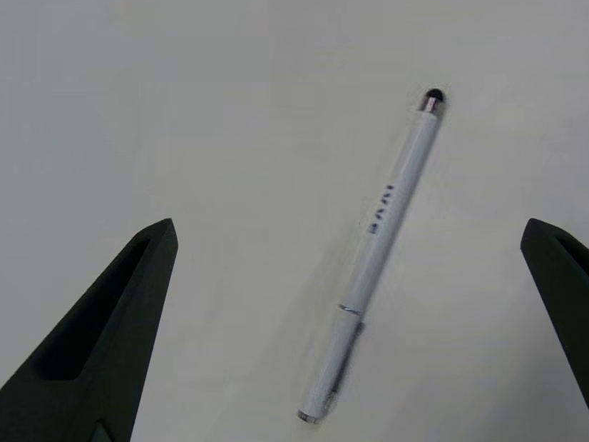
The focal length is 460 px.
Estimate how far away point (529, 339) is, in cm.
16.3
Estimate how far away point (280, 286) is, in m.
0.20
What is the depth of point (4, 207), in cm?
27.6
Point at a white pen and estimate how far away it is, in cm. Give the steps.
Position in the image: (386, 221)
Edge pixels: (309, 422), (435, 88)
Size in the image = sqrt((435 - 309)**2 + (422 - 88)**2) = 357 px
Physical size ~ 14.5 cm
Distance = focal length * physical size / size in the image = 460 * 14.5 / 357 = 18.7 cm
